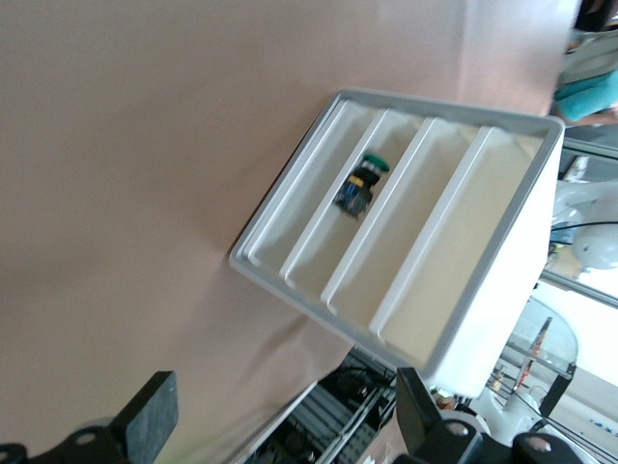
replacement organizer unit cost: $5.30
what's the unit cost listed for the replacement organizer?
It's listed at $5.30 per unit.
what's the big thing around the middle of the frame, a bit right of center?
It's a white and grey plastic tray split into four long compartments.
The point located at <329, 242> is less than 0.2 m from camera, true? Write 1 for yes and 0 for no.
0
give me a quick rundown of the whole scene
A divided white tray with a grey rim sits on a plain beige-pink surface, with a small dark item with a green top in one of its slots. Black gripper parts show along the bottom edge. The right side has a cluttered background with metal rails, white equipment and someone's turquoise clothing.
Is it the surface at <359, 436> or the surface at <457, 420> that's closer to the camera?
the surface at <457, 420>
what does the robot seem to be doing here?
It looks like it's picking a small item from a compartment tray or placing one in it, though the photo alone doesn't show which.
